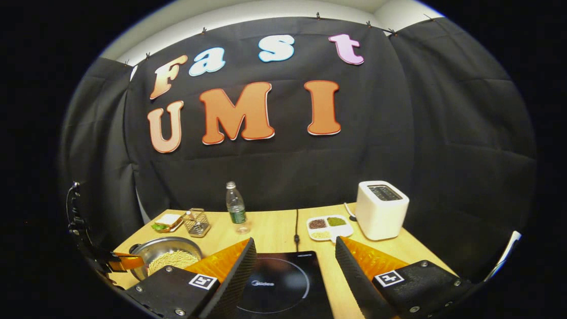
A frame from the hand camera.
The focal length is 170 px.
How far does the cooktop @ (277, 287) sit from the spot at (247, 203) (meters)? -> 0.607 metres
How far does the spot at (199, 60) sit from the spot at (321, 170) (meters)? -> 1.000 metres
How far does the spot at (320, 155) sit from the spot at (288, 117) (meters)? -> 0.259 metres
